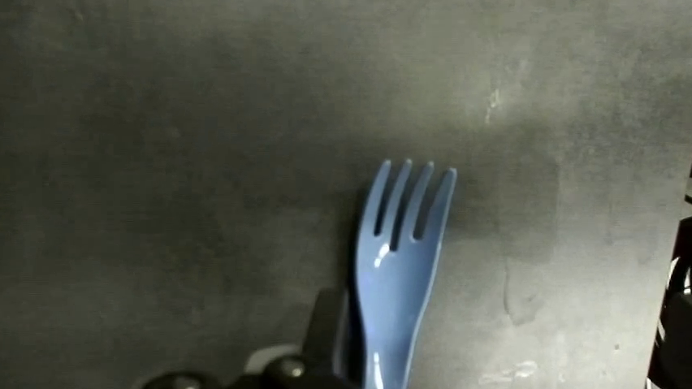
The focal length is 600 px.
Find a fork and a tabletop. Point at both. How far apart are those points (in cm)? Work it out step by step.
Fork: pixel (395, 276), depth ≈ 18.8 cm
Tabletop: pixel (165, 123), depth ≈ 16.1 cm
Difference across the image ≈ 7.5 cm
Depth difference = 18.8 − 16.1 = 2.7 cm
Straight-line distance = √(difference across the image² + depth difference²) = √(7.5² + 2.7²) = 8.0 cm
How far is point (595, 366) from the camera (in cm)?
22.3
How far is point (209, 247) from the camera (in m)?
0.171
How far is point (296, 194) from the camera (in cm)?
17.6
